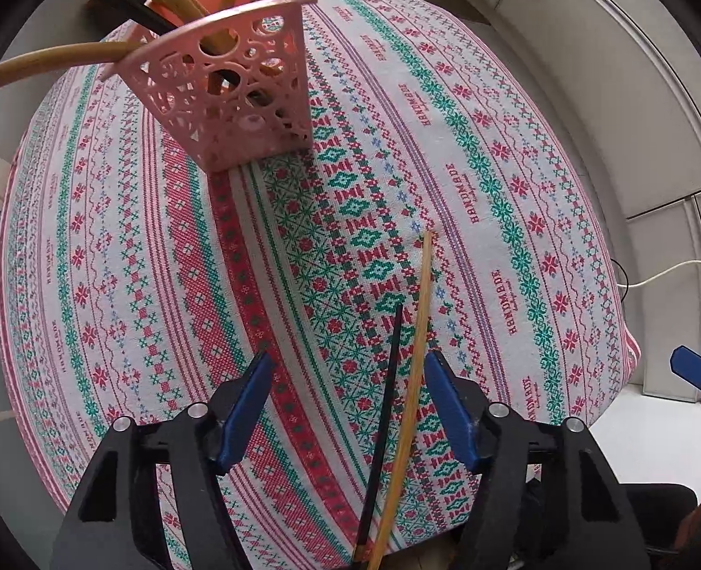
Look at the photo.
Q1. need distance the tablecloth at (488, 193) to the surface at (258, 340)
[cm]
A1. 16.2 cm

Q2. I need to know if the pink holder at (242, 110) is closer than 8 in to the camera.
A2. yes

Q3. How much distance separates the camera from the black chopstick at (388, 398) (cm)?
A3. 13.9 cm

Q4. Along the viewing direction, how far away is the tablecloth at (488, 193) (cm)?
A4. 15.7 cm

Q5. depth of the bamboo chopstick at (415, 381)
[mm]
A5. 139 mm

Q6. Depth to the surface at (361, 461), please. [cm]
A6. 13.4 cm

